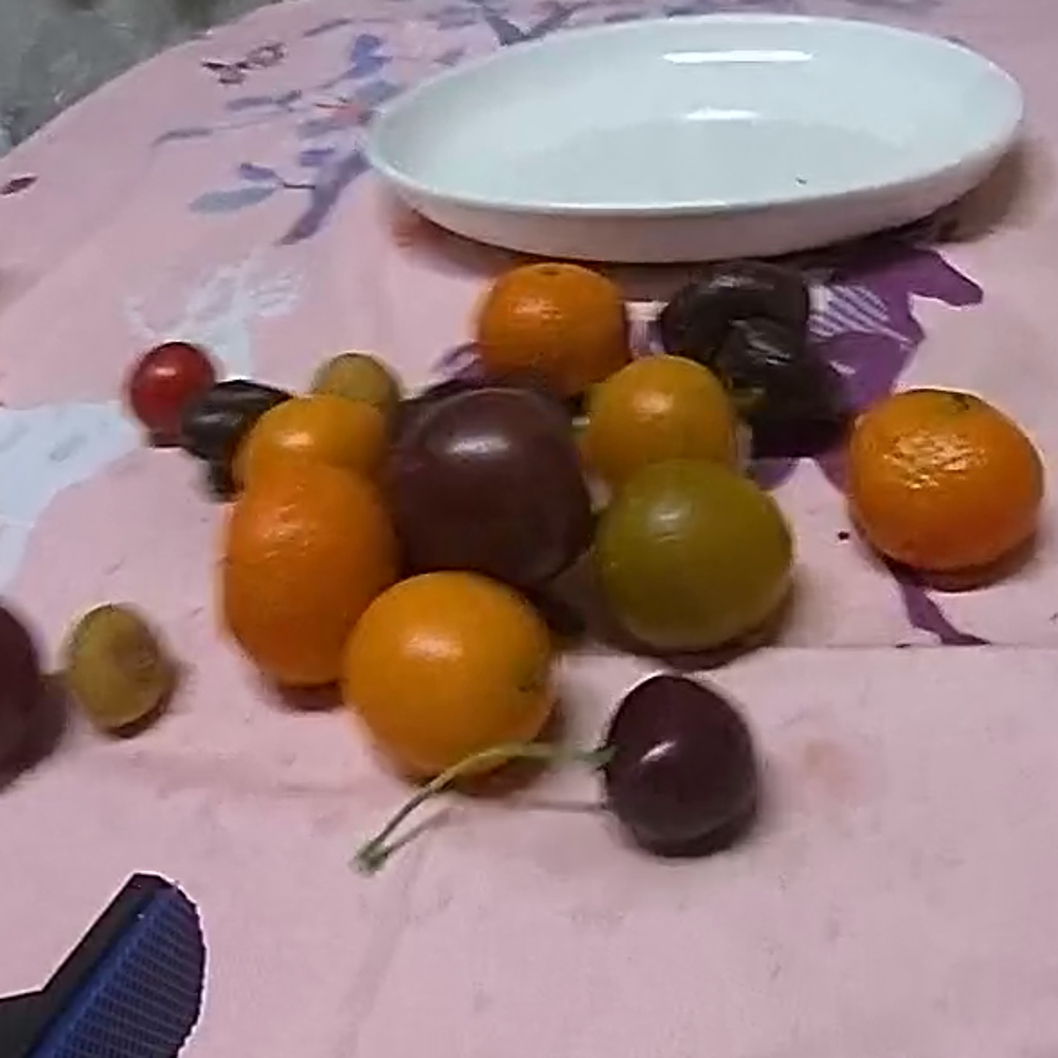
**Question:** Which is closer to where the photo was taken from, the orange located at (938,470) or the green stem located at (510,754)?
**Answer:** The green stem is closer.

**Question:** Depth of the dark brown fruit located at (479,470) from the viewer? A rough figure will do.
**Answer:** Its depth is about 21 centimetres.

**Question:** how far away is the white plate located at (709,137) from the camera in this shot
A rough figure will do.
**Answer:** Looks like 44 centimetres.

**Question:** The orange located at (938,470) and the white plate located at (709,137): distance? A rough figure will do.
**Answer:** It comes to 28 centimetres.

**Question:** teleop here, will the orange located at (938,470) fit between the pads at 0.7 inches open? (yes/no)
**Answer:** no

